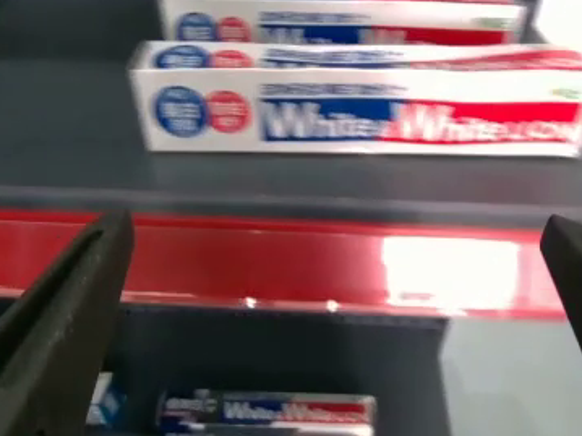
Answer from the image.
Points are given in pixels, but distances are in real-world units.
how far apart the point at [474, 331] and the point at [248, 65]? Just about 117.0 cm.
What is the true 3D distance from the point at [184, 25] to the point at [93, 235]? It comes to 24.8 cm.
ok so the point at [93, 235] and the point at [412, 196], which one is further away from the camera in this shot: The point at [412, 196], by depth.
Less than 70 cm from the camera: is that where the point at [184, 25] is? yes
